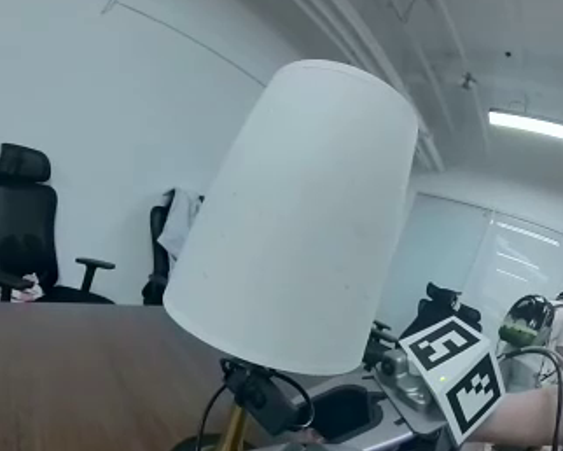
<question>Judging from the image, how far is the spot at pixel <282, 305> from the spot at pixel <193, 145>, in centimeters? Answer in a sentence.</question>
<answer>From the spot at pixel <282, 305> to the spot at pixel <193, 145> it is 193.7 cm.</answer>
<question>Can you tell how far the shade at <303, 215> is from the camera, in centimeters? Answer in a sentence.</question>
<answer>The estimated depth of the shade at <303, 215> from the camera is 13.3 cm.</answer>
<question>Estimate depth: the spot at pixel <278, 333>. Give it in centimeters. Answer in a sentence.</question>
<answer>The z-distance from the camera to the spot at pixel <278, 333> is 12.0 cm.</answer>
<question>please estimate depth for the spot at pixel <340, 214>
Give it in centimeters. Answer in a sentence.</question>
<answer>Relative to the camera, the spot at pixel <340, 214> sits at a depth of 13.5 cm.</answer>
<question>Is the separation between the spot at pixel <193, 145> and the camera under 100 cm? Reply YES or NO.</question>
<answer>NO</answer>
<question>I'm trying to tell which is farther from the camera, the spot at pixel <173, 250> or the spot at pixel <282, 305>. Answer in a sentence.</question>
<answer>Ranking the spot at pixel <173, 250> and the spot at pixel <282, 305> by depth, the farther comes out as the spot at pixel <173, 250>.</answer>
<question>depth of the spot at pixel <448, 243>
Give it in centimeters. Answer in a sentence.</question>
<answer>The spot at pixel <448, 243> is at a depth of 307.2 cm.</answer>
